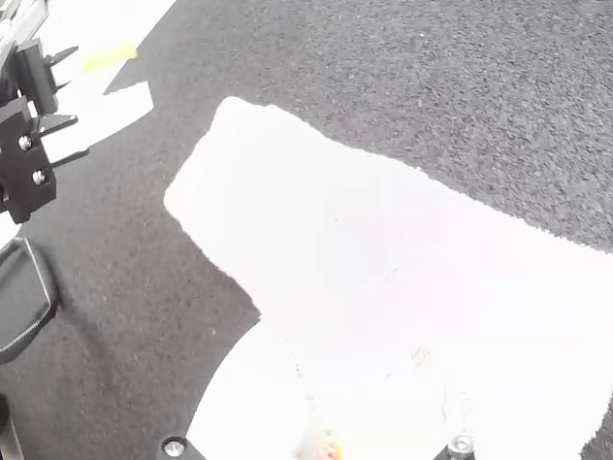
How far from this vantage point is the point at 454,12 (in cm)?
26.7

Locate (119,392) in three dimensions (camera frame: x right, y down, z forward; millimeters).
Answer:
(-119, 103, 308)

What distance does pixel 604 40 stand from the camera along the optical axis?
0.671 feet

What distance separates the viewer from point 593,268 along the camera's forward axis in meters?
0.18

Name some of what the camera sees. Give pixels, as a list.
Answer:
- towel (384,229)

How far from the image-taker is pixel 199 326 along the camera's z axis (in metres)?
0.29

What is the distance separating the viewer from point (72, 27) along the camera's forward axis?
0.79 m

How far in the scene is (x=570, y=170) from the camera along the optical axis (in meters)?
0.20

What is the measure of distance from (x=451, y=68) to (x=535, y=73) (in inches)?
1.85

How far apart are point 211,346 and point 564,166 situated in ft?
0.64

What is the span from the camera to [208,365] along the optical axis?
0.892 ft

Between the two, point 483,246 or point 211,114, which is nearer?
point 483,246

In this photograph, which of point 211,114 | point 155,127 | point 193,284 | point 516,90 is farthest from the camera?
point 155,127

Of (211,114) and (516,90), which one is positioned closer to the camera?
(516,90)

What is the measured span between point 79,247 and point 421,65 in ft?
0.99

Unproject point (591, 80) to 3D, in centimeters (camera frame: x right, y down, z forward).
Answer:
(13.0, -7.0, 20.3)

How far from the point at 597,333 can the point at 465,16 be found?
0.601 ft

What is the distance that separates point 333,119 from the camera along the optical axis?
288mm
